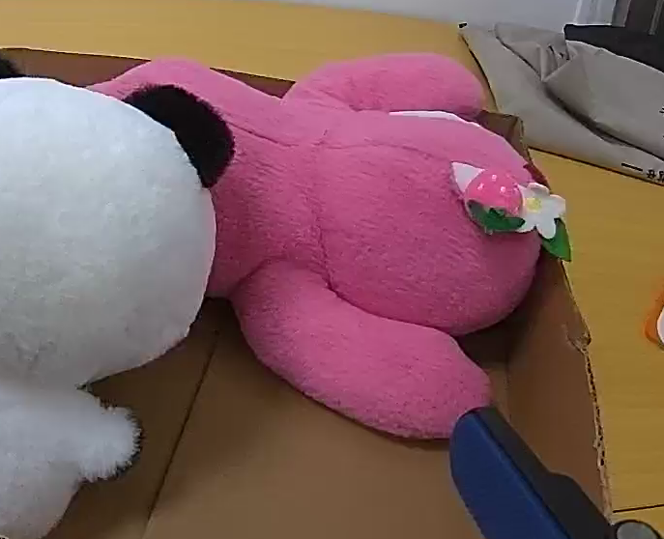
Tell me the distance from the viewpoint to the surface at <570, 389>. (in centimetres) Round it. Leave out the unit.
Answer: 25
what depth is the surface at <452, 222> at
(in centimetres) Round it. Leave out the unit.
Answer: 29
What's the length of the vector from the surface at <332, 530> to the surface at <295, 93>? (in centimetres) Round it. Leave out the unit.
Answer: 25
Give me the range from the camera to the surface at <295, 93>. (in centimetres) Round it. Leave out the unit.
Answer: 36
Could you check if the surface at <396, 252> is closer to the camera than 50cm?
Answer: Yes.
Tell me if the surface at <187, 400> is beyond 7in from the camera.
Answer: Yes.
